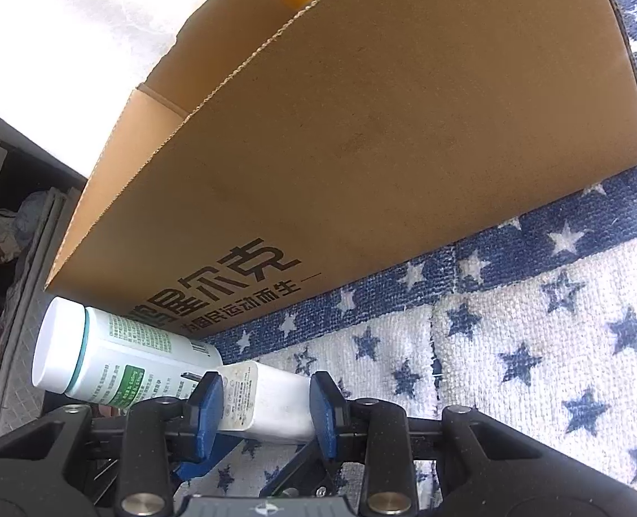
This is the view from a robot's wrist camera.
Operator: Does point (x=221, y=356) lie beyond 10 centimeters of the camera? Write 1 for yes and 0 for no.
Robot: 1
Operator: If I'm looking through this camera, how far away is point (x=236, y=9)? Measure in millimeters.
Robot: Looks like 278 millimeters.
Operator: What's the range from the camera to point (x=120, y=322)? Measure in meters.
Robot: About 0.206 meters from the camera.
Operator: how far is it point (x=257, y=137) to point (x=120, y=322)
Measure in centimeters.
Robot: I get 13.9 centimeters.
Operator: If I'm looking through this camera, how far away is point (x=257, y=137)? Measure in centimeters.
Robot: I'd say 12.4 centimeters.
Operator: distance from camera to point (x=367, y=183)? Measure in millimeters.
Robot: 141 millimeters from the camera.
